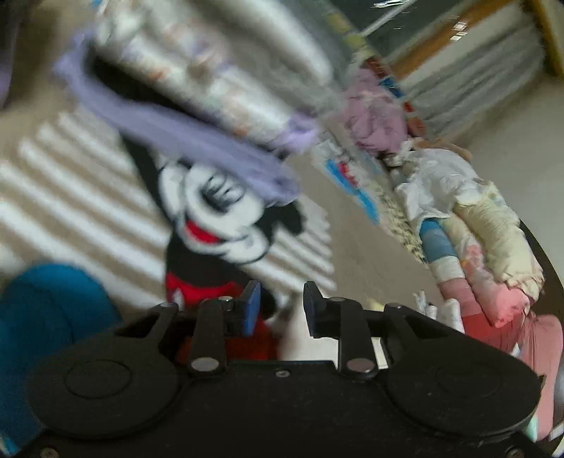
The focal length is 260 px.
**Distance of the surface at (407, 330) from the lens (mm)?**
Approximately 73 mm.

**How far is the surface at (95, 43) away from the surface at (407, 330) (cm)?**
About 24.8 cm, straight-line.

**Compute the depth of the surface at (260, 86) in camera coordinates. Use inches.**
Maybe 8.5 in.

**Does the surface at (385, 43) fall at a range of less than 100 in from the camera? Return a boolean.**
true

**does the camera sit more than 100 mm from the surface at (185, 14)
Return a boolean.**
true

